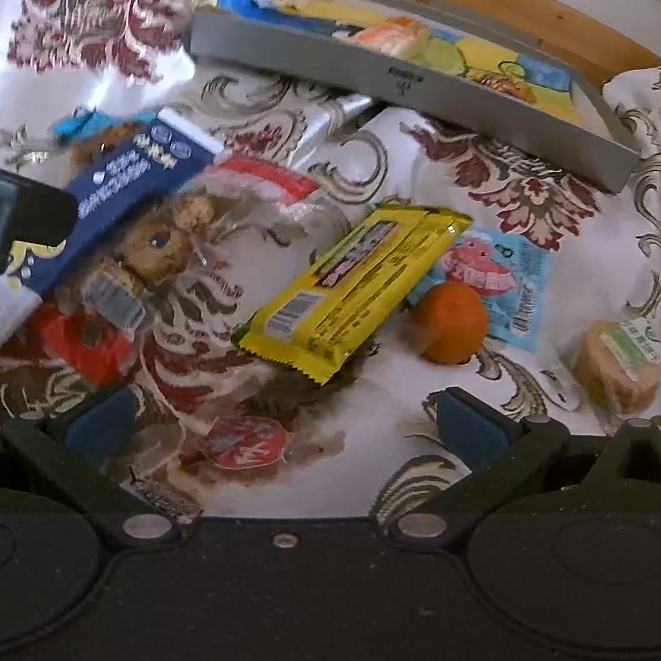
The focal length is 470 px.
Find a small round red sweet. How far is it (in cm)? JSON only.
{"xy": [245, 444], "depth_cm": 13.8}
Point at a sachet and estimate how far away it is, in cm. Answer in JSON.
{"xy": [117, 197], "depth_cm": 20.6}
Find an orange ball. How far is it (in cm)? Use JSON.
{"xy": [453, 314], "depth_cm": 19.4}
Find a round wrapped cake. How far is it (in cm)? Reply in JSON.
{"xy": [616, 363], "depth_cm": 17.8}
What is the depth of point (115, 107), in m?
0.29
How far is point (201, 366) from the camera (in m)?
0.18
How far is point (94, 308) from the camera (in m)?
0.17
